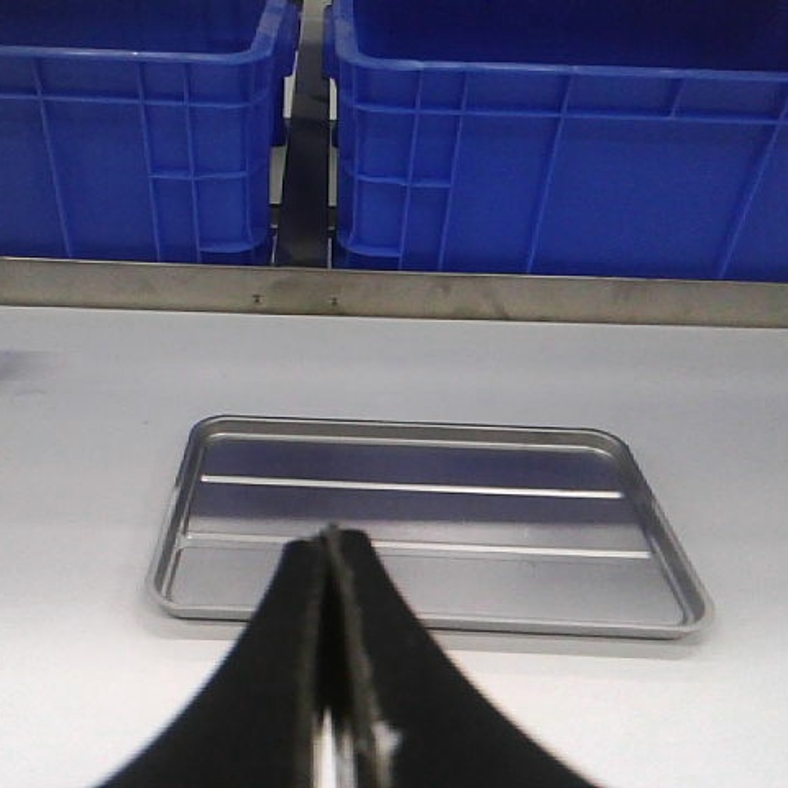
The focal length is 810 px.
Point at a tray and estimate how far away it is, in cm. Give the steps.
Pixel: (506, 529)
Edges: (169, 514), (674, 536)
Apparent size = √((674 - 169)² + (536 - 514)²) = 505 px
Actual size ≈ 23.8 cm
Depth = focal length · actual size / apparent size = 810 · 23.8 / 505 = 38.2 cm
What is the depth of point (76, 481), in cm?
41.7
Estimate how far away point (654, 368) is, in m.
0.537
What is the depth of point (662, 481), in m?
0.430
